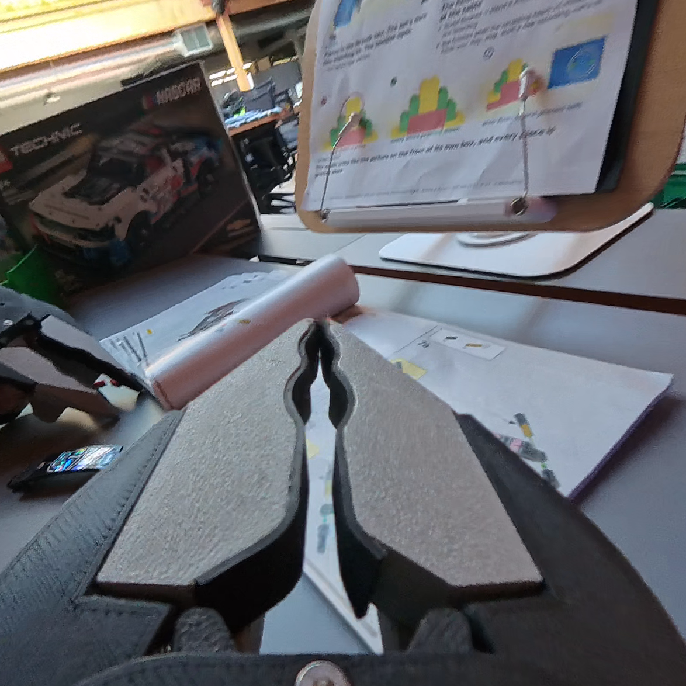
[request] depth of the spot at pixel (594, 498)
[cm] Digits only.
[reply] 20.2
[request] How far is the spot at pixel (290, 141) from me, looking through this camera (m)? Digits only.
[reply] 4.620
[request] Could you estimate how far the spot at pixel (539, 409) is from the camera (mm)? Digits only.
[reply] 253
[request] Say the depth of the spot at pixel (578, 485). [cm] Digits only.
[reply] 20.6
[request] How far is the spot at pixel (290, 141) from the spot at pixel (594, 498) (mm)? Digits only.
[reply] 4885
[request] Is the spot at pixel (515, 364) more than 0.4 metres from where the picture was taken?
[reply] No.
